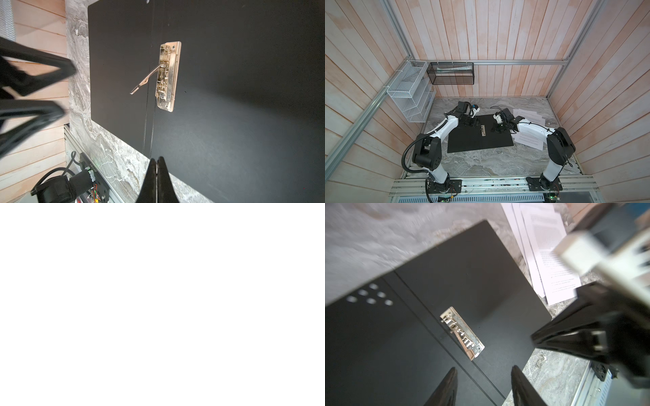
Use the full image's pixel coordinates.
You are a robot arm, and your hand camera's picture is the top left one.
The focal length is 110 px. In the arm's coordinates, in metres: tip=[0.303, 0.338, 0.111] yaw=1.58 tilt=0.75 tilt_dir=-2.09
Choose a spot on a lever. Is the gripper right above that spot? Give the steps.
Lever: at (143, 80)
Where the gripper would land: (193, 130)
Offset right in the image ≈ -0.088 m
Offset up in the image ≈ 0.070 m
Image right, in the arm's axes = (cos(yaw), sin(yaw)) = (cos(1.58), sin(1.58)) = (-0.009, 1.000)
Image up, in the arm's axes = (-sin(yaw), cos(yaw)) = (-1.000, -0.009)
Move = offset right × image right + offset up × image up = -0.088 × (-0.009, 1.000) + 0.070 × (-1.000, -0.009) = (-0.069, -0.089) m
Goal = tip + move = (0.303, 0.338) + (-0.069, -0.089) = (0.234, 0.249) m
Distance to move = √((-0.069)² + (-0.089)²) = 0.113 m
Lined up (within 0.02 m)? 0.113 ≥ 0.02, so no
